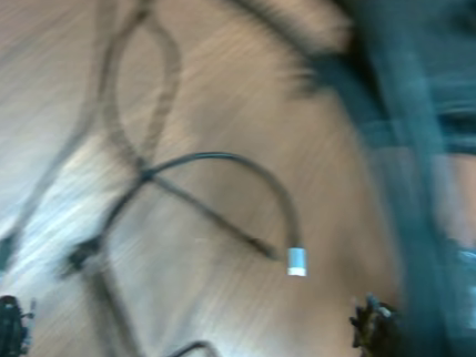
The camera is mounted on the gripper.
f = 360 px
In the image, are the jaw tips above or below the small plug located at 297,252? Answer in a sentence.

The jaw tips appear below the small plug located at 297,252 in the image.

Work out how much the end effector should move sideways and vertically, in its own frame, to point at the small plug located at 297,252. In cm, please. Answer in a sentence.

To line the gripper up with the small plug located at 297,252 in its own frame, it should move 10.6 cm to the right and 15.3 cm down.

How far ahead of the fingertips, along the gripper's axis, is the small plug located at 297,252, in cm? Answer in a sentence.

The fingertips would draw level with the small plug located at 297,252 after a forward move of 24.1 cm.

